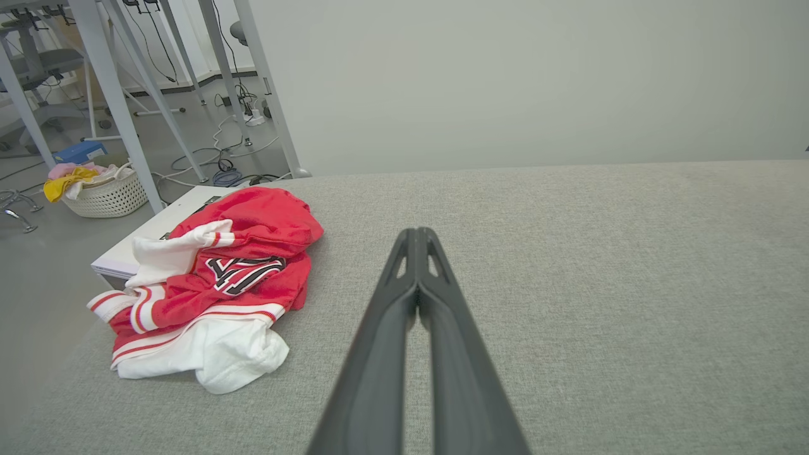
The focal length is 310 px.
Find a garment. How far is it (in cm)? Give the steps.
Location: (217, 282)
Opposite edges: (114, 347), (308, 257)
Apparent size = √((308 - 114)² + (347 - 257)²) = 214 px
Actual size ≈ 18.3 cm
Depth = focal length · actual size / apparent size = 310 · 18.3 / 214 = 26.5 cm
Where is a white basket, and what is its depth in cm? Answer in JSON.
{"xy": [110, 200], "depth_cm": 104.4}
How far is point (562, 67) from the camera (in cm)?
55.8
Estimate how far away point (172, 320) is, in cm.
24.4
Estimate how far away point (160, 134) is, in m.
1.835
